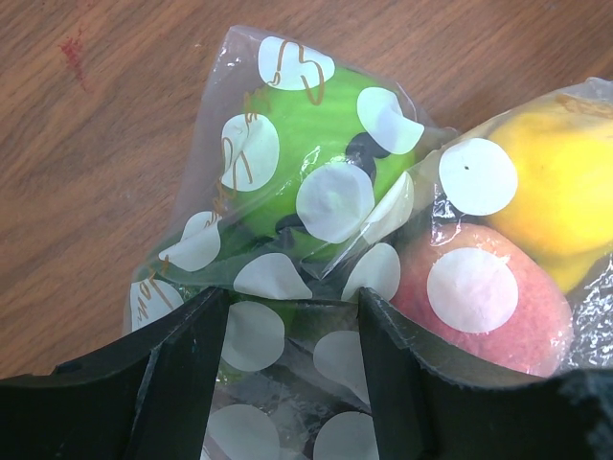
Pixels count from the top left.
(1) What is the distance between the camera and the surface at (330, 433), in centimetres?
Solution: About 14.8 cm from the camera.
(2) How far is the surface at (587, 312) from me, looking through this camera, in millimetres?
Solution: Depth: 141 mm.
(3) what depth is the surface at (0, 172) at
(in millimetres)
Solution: It's about 189 mm away.
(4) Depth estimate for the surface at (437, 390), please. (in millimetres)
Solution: The depth is 61 mm.
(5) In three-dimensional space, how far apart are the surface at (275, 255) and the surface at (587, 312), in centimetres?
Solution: About 12.1 cm.
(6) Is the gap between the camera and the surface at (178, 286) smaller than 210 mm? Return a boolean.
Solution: true
